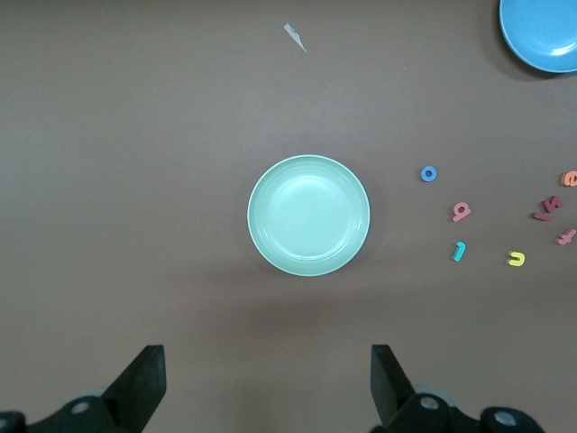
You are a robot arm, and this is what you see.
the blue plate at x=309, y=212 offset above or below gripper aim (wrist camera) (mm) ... up: 39
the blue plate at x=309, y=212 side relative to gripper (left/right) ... right
